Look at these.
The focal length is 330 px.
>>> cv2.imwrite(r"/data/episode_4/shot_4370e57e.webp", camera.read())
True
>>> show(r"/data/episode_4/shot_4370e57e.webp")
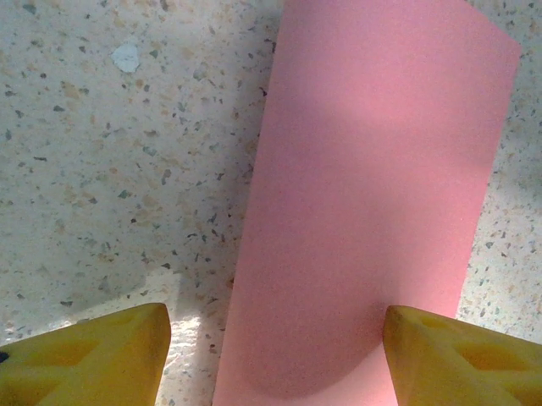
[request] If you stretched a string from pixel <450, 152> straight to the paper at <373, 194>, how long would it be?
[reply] 0.031 m
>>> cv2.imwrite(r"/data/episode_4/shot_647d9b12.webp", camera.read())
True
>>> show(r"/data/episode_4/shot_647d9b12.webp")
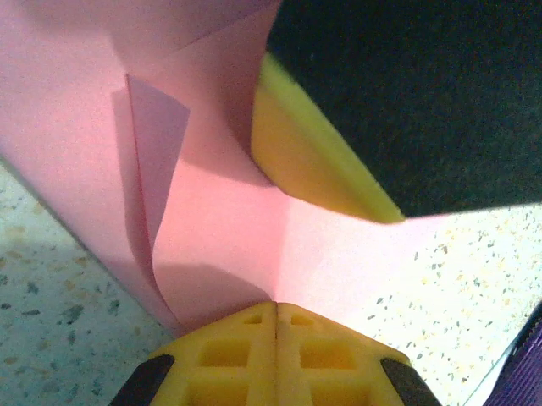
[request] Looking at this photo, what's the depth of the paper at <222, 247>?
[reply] 0.086 m
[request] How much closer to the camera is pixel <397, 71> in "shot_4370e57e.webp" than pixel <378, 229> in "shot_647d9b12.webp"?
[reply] 0.025 m
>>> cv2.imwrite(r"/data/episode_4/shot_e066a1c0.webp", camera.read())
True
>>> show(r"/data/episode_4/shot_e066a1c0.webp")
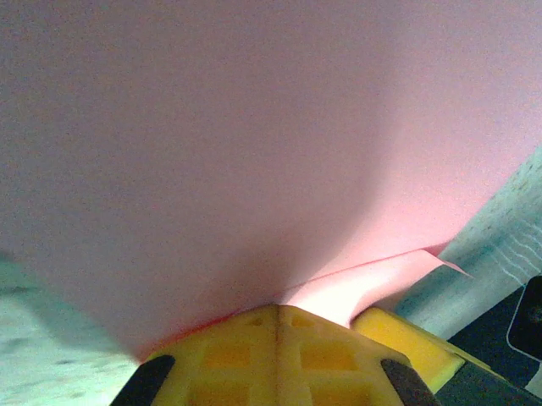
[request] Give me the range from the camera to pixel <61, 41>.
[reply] 0.029 m
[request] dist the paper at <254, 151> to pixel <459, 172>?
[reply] 0.069 m
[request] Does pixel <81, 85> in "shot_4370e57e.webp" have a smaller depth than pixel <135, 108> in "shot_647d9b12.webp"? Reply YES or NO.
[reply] NO
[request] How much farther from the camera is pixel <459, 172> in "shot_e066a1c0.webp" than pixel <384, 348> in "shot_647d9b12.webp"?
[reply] 0.024 m
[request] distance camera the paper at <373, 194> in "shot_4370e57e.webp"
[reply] 0.087 m
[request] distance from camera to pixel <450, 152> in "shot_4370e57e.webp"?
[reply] 0.097 m
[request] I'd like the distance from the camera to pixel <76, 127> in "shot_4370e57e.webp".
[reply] 0.095 m
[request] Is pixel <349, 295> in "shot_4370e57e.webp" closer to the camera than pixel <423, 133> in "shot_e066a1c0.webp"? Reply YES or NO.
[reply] NO
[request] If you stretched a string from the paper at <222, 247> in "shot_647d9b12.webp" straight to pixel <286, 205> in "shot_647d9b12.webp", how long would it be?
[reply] 0.021 m
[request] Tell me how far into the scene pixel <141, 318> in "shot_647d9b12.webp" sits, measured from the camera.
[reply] 0.078 m
